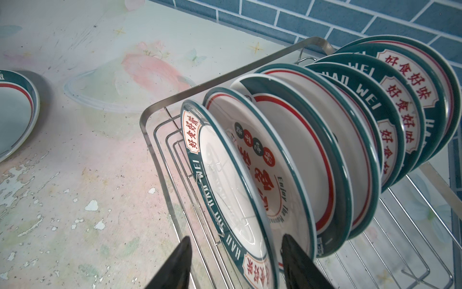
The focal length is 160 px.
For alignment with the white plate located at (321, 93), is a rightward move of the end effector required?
yes
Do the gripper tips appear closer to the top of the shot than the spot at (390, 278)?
yes
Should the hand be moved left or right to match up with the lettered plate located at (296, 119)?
right
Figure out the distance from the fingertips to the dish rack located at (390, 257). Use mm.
around 353 millimeters
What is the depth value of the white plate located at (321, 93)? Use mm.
around 131 millimeters
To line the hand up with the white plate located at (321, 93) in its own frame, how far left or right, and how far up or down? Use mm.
right 71 millimeters and up 67 millimeters
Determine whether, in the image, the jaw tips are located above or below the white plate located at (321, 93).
below
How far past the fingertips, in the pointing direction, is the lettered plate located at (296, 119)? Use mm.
around 70 millimeters
